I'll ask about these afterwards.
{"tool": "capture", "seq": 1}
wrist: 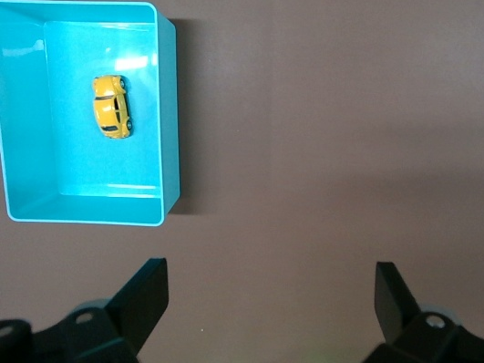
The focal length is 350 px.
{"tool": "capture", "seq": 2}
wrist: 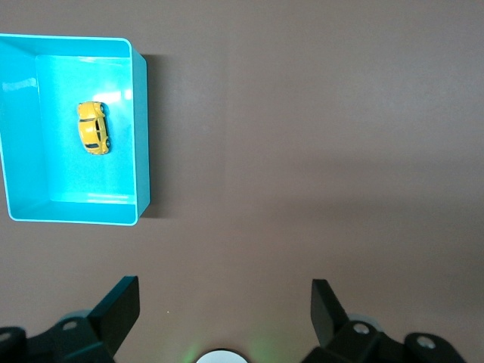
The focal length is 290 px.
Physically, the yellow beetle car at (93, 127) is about ten centimetres in length.
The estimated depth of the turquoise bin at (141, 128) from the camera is fifty-six centimetres.
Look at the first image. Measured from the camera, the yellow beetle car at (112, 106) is fifty-seven centimetres away.
